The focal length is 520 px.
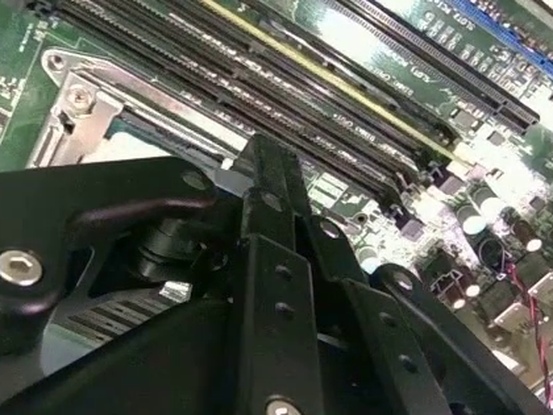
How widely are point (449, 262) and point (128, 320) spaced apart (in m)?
0.138

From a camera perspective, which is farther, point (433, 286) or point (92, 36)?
point (433, 286)

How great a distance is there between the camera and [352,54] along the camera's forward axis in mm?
176

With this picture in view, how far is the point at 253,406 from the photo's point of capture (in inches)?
2.49

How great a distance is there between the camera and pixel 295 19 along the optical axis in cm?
16.9

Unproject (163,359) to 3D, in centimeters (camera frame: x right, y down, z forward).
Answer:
(-1.6, 2.1, 7.2)

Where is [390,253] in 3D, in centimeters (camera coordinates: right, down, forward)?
(4.7, 1.9, 22.1)

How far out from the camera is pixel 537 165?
0.202 meters

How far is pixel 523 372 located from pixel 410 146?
105mm

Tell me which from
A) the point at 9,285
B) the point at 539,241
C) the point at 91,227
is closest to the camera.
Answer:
the point at 9,285

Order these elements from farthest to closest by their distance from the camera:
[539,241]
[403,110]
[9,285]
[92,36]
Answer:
1. [539,241]
2. [403,110]
3. [92,36]
4. [9,285]

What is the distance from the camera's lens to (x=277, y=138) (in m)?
0.187

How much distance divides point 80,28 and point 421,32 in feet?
0.364

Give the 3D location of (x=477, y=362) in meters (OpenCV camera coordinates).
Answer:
(0.038, 0.030, 0.104)

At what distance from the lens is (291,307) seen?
0.085 m

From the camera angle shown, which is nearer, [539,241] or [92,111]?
[92,111]

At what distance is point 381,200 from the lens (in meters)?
0.199

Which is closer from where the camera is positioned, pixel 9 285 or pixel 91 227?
pixel 9 285

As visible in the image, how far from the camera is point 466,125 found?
0.628 ft

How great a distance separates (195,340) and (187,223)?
1.30 inches

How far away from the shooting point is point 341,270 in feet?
0.369

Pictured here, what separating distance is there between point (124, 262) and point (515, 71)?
14.8cm

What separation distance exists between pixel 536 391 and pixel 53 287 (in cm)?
20.1
